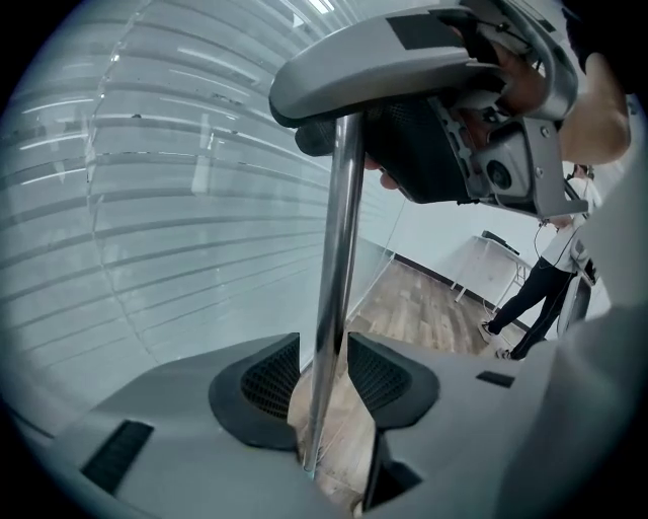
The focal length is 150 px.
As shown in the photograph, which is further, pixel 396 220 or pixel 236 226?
pixel 396 220

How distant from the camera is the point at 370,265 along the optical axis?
71.1cm

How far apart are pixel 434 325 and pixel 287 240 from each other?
48.76 inches

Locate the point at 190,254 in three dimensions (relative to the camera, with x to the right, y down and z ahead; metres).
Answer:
(-0.106, -0.003, 0.098)

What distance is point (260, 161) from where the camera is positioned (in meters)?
0.111

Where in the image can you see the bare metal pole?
[334, 284]

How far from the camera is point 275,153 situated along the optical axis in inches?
4.61

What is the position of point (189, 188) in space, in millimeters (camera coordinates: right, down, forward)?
(-92, -48, 78)

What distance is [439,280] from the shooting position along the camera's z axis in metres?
1.774

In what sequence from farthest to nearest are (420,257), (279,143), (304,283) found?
(420,257)
(304,283)
(279,143)

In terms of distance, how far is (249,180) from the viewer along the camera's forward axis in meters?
0.112

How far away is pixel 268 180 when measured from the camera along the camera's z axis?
127 millimetres

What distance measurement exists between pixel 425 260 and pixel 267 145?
2.231 metres

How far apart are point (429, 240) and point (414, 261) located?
35.1 centimetres

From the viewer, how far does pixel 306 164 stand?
15.1 cm

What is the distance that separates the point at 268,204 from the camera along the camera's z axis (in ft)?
0.456

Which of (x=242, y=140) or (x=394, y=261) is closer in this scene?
(x=242, y=140)
